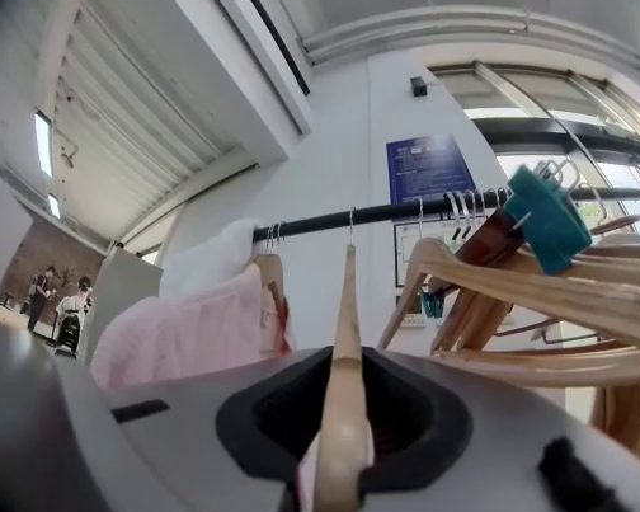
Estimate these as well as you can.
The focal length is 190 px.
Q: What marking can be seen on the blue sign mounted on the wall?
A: The blue sign bears lines of small, pale text.
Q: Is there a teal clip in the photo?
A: Yes, a teal clip is visible on the right side of the photo.
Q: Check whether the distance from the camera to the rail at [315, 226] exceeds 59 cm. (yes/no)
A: No.
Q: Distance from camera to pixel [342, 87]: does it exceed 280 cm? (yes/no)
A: No.
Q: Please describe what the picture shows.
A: The picture shows a wide-angle, close-up view of a gripper at a clothes rack holding wooden hangers and light-coloured garments, inside a white-walled room with large windows and people in the background.
